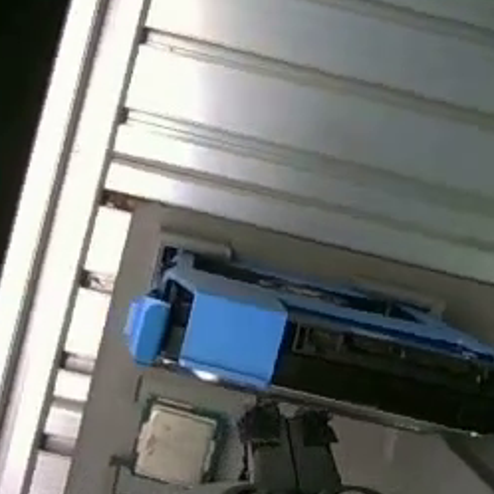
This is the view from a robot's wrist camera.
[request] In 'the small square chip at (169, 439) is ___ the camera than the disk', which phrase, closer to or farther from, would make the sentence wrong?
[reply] closer to
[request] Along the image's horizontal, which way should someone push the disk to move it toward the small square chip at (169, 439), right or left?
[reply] left
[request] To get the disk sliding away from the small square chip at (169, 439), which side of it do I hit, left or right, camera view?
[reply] left
